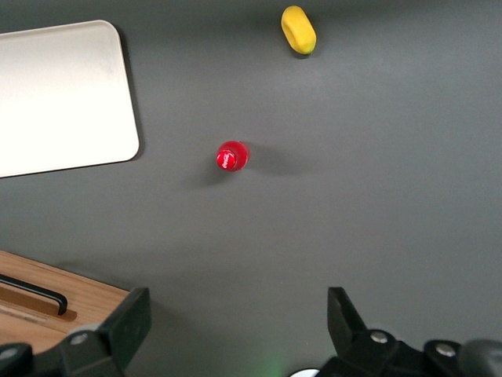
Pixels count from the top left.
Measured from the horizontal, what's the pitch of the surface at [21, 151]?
1°.

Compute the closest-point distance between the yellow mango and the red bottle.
19.3 cm.

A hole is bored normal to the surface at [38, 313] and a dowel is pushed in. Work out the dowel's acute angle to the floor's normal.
89°.

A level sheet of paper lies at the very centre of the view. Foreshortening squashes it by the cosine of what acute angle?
9°.

